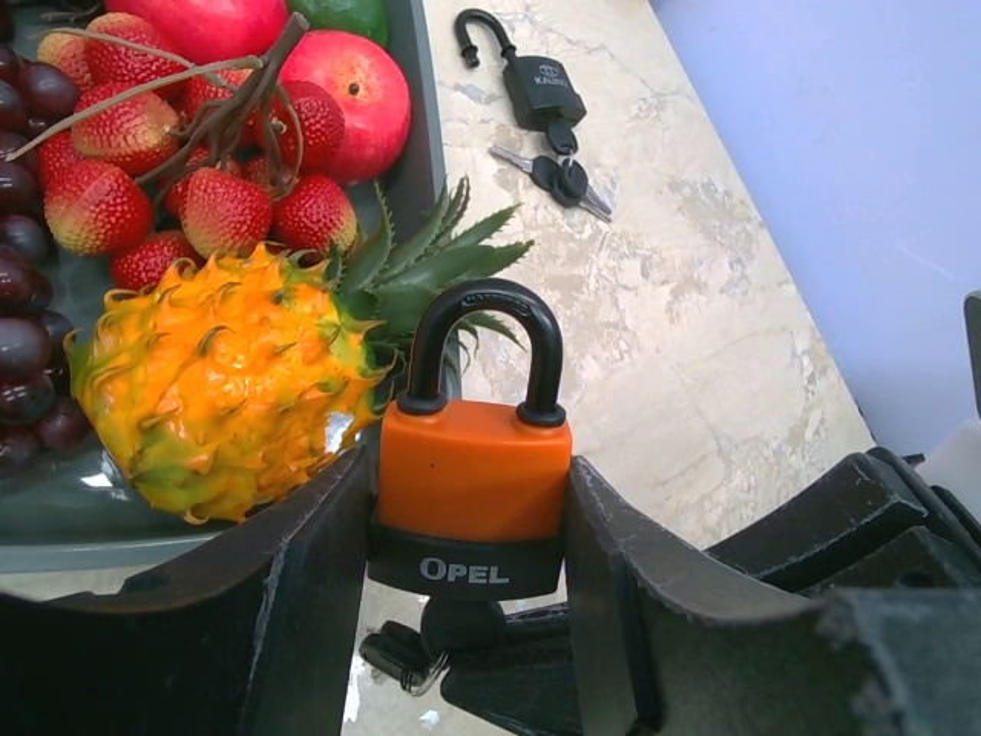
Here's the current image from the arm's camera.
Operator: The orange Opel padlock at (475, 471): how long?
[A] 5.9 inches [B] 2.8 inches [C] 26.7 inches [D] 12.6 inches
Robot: [B]
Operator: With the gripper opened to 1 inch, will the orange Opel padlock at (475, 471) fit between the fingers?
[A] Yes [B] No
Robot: [B]
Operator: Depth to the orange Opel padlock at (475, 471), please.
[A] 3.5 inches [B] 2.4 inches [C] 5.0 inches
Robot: [C]
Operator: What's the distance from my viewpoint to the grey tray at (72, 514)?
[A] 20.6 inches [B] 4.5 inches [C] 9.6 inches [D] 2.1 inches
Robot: [C]
